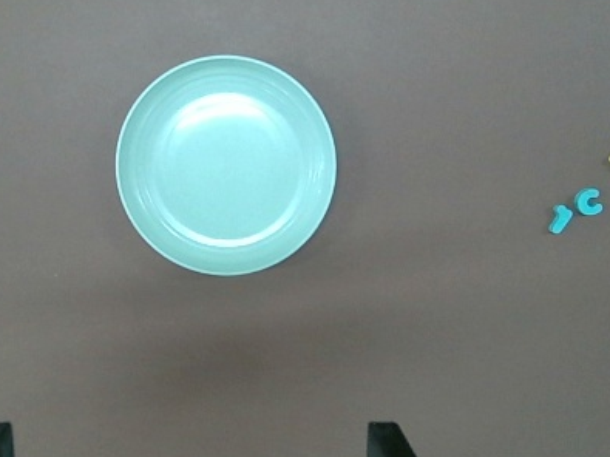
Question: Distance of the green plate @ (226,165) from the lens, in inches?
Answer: Depth: 21.9 inches.

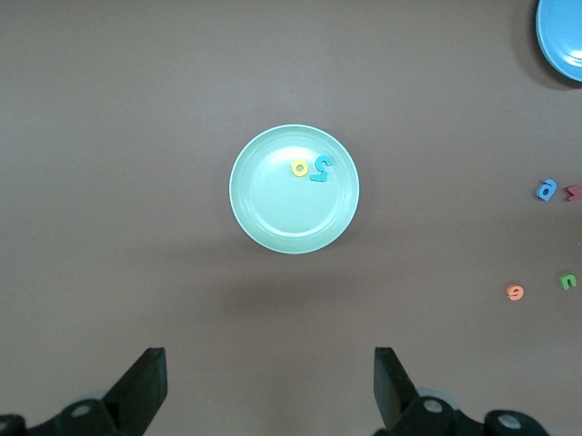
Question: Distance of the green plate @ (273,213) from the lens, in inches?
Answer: Depth: 22.1 inches.

